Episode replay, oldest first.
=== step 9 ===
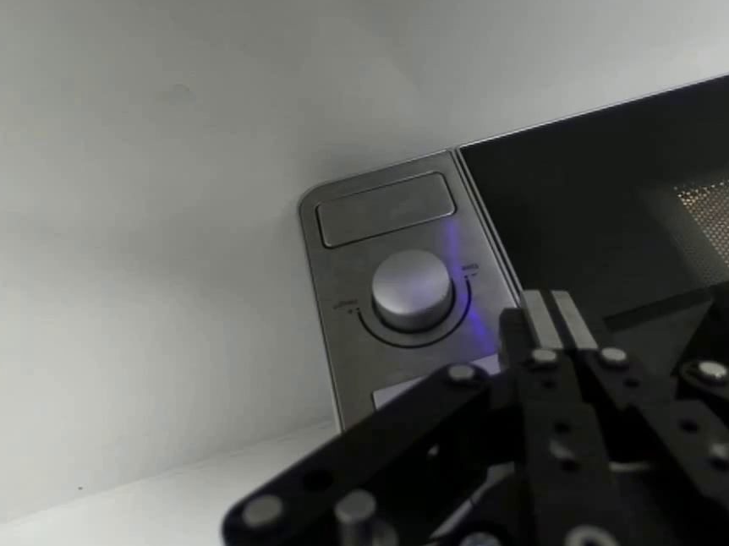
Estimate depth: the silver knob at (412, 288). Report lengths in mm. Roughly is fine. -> Roughly 216 millimeters from the viewpoint.
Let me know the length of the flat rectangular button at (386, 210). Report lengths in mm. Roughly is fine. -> It comes to about 59 millimeters.
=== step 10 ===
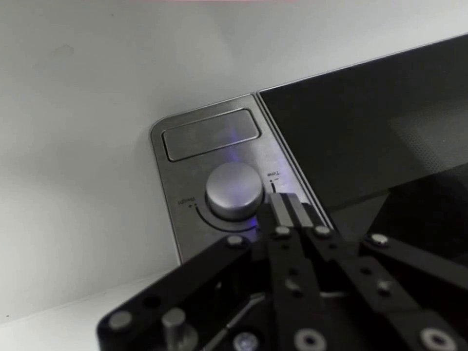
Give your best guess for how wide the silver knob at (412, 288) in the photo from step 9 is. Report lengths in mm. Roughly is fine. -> Around 30 millimeters, I'd say.
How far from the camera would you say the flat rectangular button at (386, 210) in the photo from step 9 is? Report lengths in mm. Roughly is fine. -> Depth: 254 millimeters.
